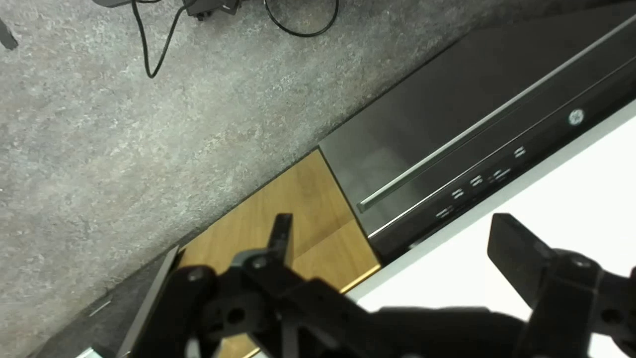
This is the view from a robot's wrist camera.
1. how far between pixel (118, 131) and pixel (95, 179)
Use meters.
roughly 0.19 m
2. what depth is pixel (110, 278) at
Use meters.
roughly 1.37 m
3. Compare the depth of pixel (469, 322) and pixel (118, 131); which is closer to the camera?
pixel (469, 322)
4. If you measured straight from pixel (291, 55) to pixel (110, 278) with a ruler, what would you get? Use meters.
roughly 1.06 m
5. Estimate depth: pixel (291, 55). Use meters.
roughly 1.20 m
